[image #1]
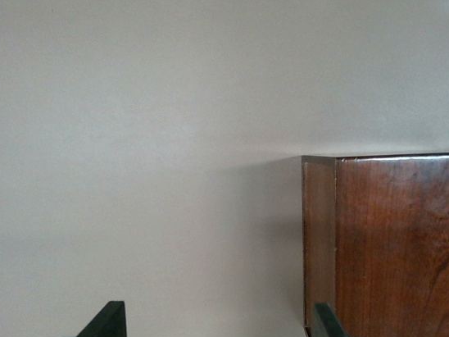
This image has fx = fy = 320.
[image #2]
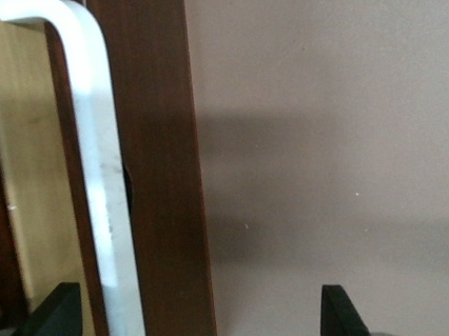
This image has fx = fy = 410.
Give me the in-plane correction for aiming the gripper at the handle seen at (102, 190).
left: 3 cm, up: 5 cm
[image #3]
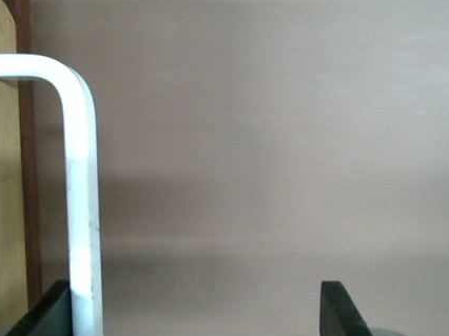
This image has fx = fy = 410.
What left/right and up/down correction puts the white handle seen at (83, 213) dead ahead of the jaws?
left: 4 cm, up: 4 cm
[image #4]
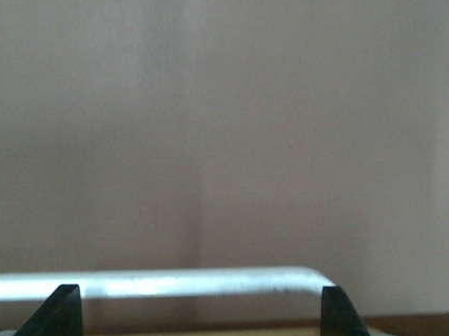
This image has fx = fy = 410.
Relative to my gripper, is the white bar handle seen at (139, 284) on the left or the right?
left
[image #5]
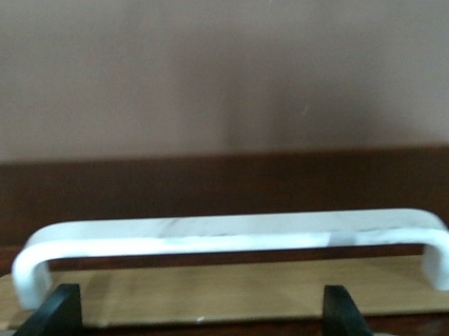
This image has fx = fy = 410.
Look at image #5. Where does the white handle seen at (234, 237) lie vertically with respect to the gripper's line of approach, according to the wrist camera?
up: 3 cm
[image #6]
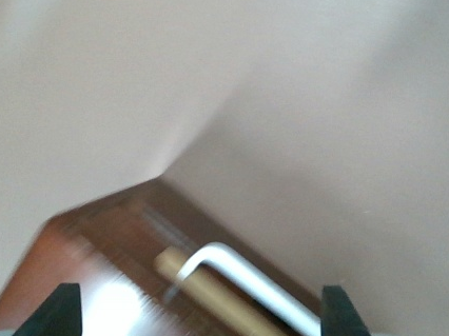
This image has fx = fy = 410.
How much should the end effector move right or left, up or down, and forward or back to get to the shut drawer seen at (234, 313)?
right: 2 cm, down: 7 cm, forward: 13 cm
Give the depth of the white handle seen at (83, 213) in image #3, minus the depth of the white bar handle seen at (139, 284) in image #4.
-4 cm
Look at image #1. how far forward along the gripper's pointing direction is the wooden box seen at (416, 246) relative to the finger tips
approximately 23 cm
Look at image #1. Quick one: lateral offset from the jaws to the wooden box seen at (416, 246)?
right: 23 cm
